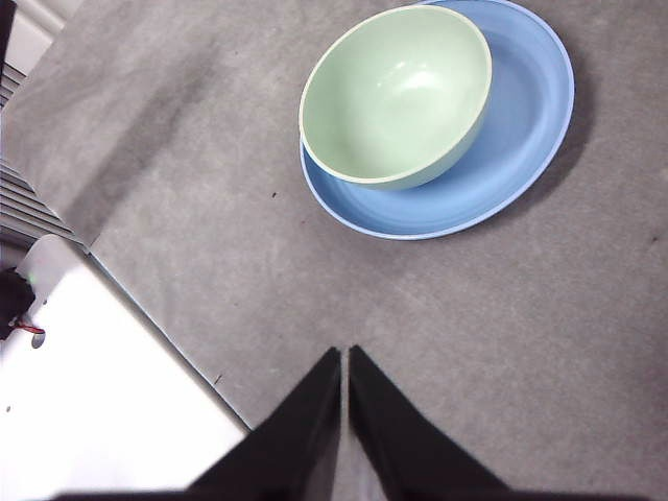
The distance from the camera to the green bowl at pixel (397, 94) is 38.0 centimeters.
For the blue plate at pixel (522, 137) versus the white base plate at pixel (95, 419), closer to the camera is the blue plate.
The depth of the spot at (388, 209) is 35.5 centimeters.
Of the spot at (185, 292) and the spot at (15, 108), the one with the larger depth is the spot at (15, 108).
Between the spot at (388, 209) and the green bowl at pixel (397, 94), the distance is 9.8 centimeters.
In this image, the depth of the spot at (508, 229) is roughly 31.6 centimeters.
